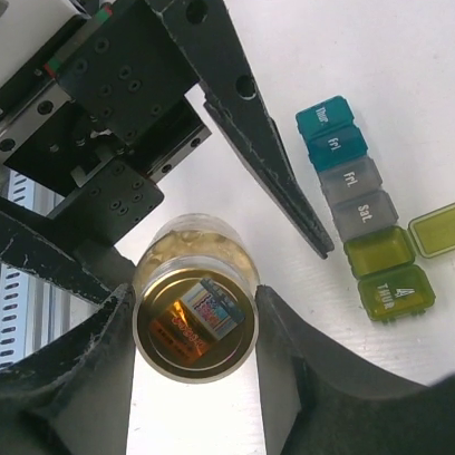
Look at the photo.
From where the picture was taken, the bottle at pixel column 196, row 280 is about 13 cm away.
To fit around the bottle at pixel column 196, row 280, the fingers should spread 4 cm.
